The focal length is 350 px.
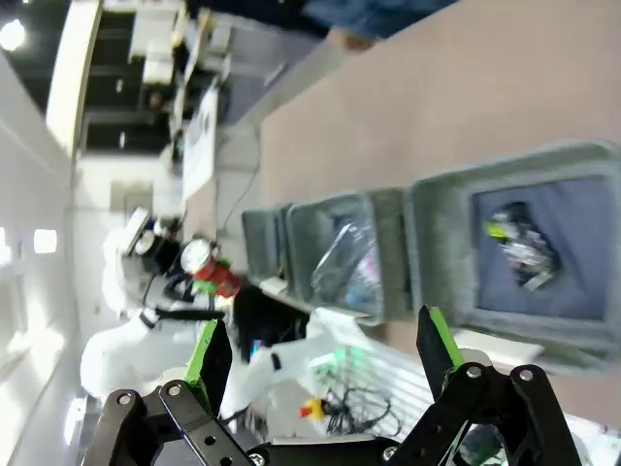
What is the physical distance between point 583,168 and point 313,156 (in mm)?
637

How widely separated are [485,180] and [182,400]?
0.427 meters

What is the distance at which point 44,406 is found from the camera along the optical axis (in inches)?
92.87

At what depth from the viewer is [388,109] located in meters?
0.593

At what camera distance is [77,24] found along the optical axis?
3462 millimetres

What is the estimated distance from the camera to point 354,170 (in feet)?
2.276

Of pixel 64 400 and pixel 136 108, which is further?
pixel 136 108

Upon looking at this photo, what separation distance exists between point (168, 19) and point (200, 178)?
3.428 metres

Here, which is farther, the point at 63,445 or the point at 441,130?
the point at 63,445

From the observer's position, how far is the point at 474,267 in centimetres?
45.7

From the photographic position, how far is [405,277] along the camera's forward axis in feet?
1.803

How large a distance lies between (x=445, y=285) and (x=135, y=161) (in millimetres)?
5422

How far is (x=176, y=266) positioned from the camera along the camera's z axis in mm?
606

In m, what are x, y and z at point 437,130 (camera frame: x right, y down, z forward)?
(0.186, -0.167, 0.499)

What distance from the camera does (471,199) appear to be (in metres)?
0.452

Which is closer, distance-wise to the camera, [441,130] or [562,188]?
[562,188]

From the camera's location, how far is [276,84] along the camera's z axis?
9.354 feet

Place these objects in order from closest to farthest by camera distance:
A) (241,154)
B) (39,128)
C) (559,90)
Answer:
(559,90) < (241,154) < (39,128)

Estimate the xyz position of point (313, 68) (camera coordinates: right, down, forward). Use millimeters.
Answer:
(-9, -1192, 2257)

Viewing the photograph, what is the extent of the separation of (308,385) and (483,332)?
0.714 meters

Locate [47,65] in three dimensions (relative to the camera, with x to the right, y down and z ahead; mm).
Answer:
(-3693, -2399, 3387)

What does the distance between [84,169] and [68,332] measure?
2.398 meters

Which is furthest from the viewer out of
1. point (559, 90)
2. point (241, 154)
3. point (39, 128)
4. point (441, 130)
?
point (39, 128)
